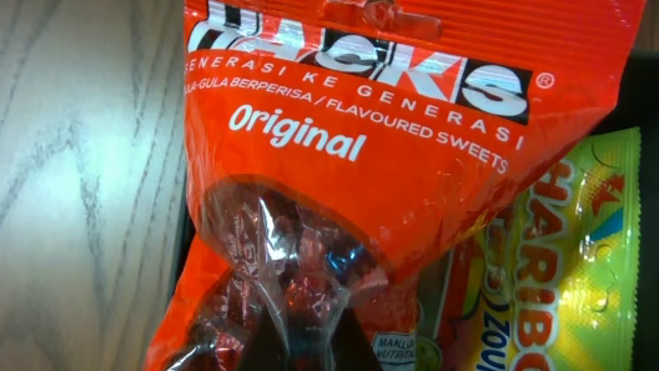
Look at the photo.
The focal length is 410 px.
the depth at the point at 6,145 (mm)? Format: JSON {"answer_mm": 208}
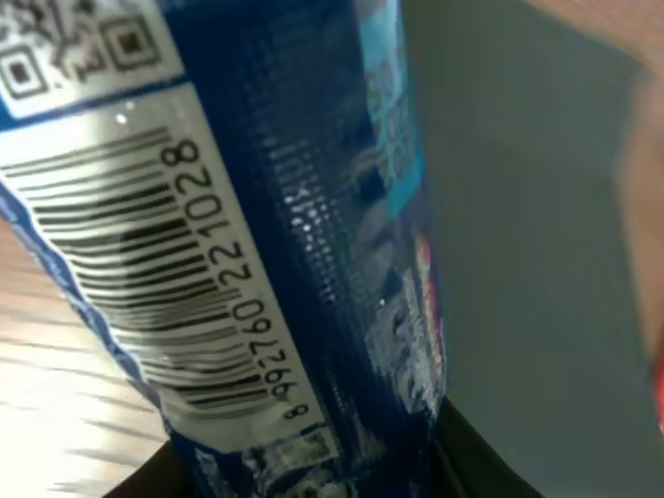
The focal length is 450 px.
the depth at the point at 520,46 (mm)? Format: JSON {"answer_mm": 254}
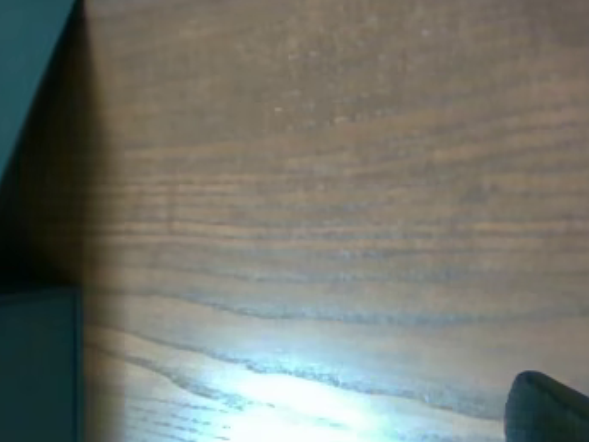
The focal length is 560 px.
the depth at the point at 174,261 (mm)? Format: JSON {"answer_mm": 275}
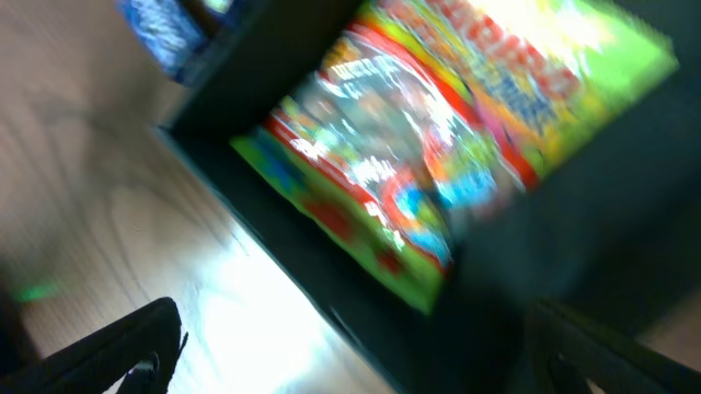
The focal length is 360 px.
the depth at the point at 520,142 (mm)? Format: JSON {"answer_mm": 173}
